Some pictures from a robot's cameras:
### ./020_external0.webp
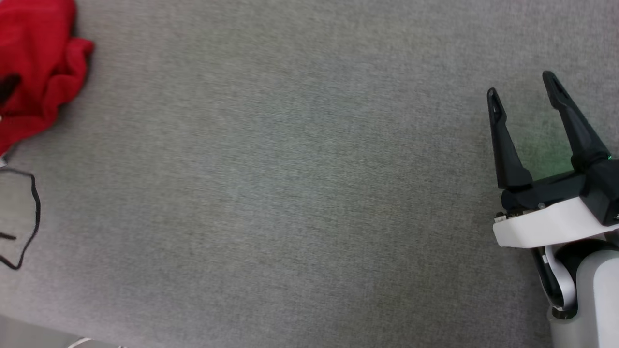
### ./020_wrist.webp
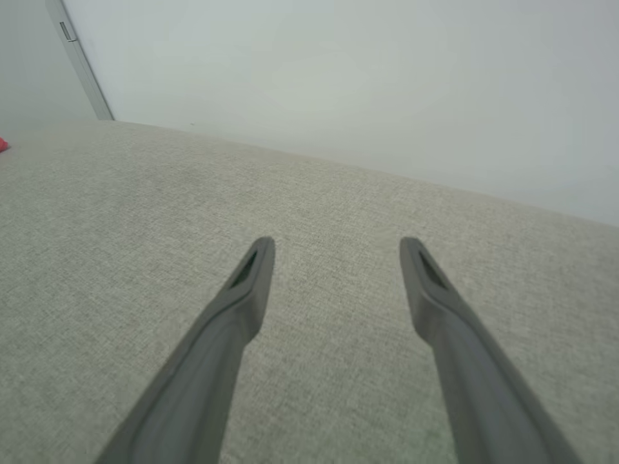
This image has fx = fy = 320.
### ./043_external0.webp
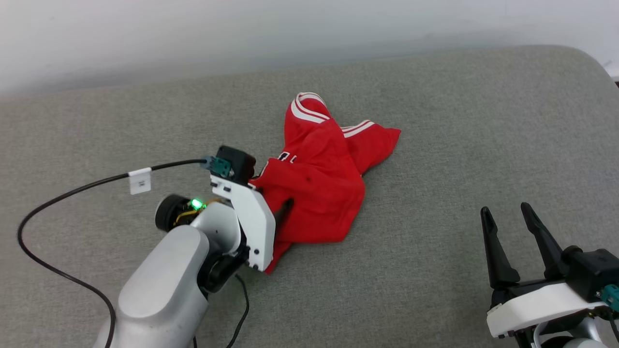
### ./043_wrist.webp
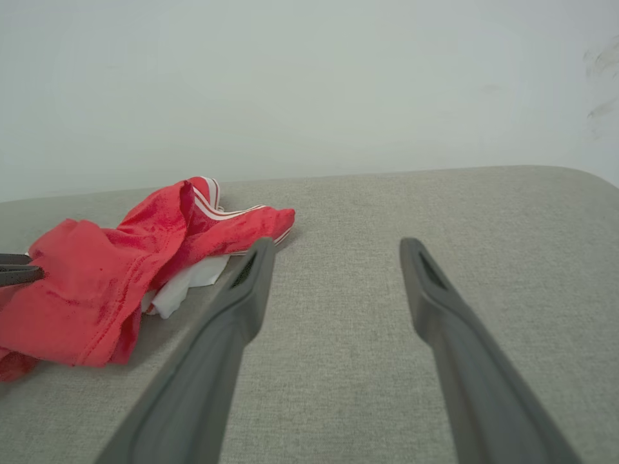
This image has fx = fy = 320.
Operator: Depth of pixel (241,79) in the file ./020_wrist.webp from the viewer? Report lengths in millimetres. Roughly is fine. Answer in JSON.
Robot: {"value_mm": 506}
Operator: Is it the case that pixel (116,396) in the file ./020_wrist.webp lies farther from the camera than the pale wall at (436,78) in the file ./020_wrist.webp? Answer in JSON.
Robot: {"value": false}
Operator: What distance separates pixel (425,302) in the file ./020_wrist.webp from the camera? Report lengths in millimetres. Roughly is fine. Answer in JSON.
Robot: {"value_mm": 79}
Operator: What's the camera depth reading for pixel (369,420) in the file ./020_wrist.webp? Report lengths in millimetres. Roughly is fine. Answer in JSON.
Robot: {"value_mm": 116}
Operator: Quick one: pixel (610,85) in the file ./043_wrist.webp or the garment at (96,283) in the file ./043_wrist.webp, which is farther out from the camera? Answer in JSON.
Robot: {"value": "pixel (610,85) in the file ./043_wrist.webp"}
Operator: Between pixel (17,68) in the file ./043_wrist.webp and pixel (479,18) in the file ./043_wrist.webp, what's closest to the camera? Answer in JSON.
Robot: {"value": "pixel (479,18) in the file ./043_wrist.webp"}
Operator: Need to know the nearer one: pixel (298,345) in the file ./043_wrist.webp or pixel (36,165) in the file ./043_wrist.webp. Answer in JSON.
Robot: {"value": "pixel (298,345) in the file ./043_wrist.webp"}
